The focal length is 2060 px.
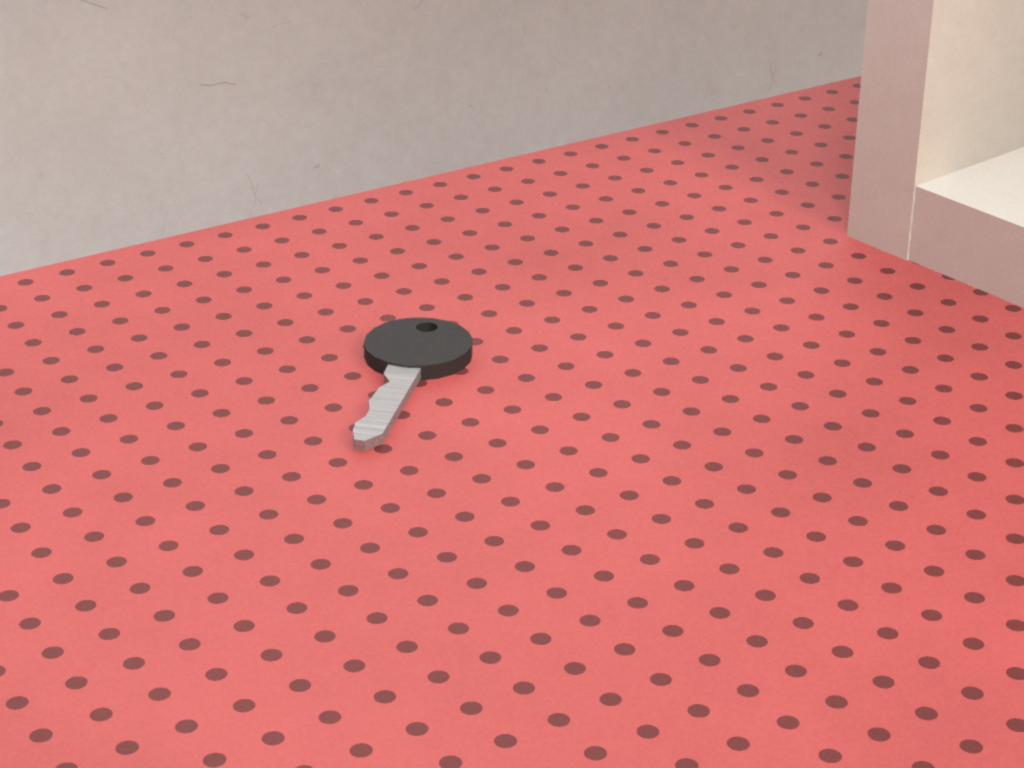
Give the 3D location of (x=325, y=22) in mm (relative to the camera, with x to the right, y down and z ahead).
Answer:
(-59, -115, 656)

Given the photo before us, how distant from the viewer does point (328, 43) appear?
65.9 cm

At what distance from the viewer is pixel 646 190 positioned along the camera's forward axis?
17.34 inches

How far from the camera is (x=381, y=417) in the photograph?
1.132ft

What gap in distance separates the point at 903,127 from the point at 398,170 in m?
0.316

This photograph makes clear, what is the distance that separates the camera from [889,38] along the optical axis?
396 mm

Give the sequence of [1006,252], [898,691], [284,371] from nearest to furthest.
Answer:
1. [898,691]
2. [284,371]
3. [1006,252]

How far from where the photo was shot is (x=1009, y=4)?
400 mm

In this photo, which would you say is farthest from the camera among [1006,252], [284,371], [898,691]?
[1006,252]

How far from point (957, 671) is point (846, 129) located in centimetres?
21.2

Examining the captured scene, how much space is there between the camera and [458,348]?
1.203 feet

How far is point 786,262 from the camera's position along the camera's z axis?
1.338 ft

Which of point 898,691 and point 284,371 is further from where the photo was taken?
point 284,371

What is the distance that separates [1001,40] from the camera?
15.86 inches

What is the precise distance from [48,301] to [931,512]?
17.1 cm

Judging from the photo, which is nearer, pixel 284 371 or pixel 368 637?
pixel 368 637

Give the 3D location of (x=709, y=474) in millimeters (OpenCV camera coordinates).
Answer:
(32, 15, 334)

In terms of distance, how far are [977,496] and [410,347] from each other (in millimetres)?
103

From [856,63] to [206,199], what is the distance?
0.899 feet

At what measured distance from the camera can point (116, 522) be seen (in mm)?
319

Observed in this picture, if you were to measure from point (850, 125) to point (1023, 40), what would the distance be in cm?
7.3

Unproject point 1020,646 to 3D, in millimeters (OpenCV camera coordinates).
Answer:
(72, 37, 292)

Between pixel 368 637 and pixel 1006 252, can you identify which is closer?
pixel 368 637
